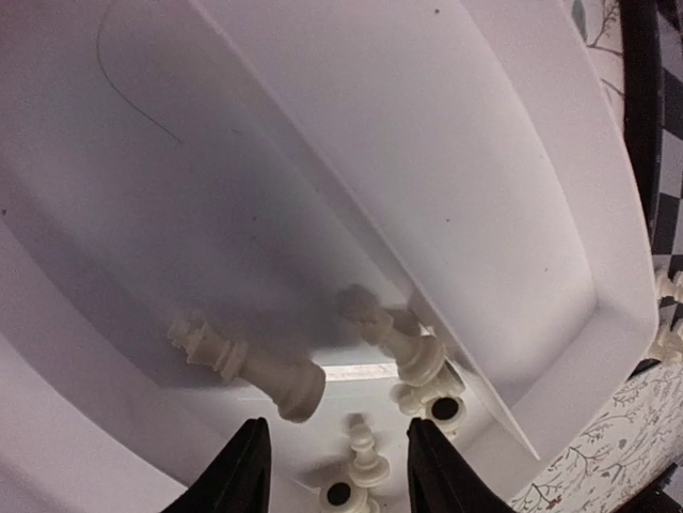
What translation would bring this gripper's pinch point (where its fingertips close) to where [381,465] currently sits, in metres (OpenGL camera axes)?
(0.016, -0.029, -0.028)

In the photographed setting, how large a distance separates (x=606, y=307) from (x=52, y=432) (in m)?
0.245

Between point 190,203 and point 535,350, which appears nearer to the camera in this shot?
point 190,203

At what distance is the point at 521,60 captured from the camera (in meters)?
0.098

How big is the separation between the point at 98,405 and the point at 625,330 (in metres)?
0.209

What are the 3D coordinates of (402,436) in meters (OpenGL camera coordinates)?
(0.026, -0.074, -0.131)

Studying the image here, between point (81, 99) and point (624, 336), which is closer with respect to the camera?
point (81, 99)

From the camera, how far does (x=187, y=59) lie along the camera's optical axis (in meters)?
0.082

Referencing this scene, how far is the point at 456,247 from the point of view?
117mm

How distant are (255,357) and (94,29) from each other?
10.6 cm

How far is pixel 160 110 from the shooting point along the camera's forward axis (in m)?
0.084

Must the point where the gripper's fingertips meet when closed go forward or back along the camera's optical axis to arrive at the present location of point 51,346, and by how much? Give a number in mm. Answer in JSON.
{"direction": "back", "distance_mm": 17}

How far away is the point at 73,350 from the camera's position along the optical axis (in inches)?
3.23

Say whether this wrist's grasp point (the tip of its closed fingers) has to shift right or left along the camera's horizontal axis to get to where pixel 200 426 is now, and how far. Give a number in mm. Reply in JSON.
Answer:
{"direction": "left", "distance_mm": 46}

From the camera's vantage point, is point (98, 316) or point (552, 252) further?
point (552, 252)

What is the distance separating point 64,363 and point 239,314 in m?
0.054

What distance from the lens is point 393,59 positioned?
9.7 centimetres

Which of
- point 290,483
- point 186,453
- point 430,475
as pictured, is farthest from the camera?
point 290,483

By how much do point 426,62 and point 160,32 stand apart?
0.078 m

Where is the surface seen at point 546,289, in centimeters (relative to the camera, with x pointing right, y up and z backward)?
(8.7, -1.6, -13.5)

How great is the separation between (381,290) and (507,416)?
0.281ft

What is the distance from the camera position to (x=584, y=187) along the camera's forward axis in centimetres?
11.3

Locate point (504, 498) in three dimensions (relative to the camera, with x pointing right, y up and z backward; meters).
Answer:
(0.068, -0.102, -0.116)

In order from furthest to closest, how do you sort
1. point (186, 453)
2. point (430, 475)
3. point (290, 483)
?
point (290, 483) > point (186, 453) > point (430, 475)

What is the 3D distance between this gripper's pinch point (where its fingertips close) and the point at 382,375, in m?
0.032

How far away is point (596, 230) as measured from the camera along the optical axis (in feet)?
0.398

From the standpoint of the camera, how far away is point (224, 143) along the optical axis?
9.1 centimetres
